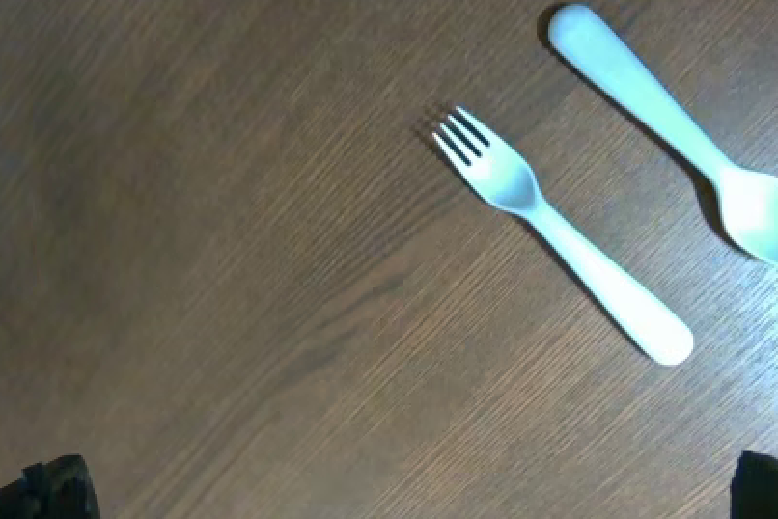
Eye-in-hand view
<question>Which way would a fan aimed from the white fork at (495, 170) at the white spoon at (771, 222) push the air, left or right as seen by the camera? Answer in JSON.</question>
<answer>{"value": "right"}</answer>
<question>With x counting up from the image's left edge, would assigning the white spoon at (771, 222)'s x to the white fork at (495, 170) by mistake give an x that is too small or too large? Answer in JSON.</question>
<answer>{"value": "too large"}</answer>
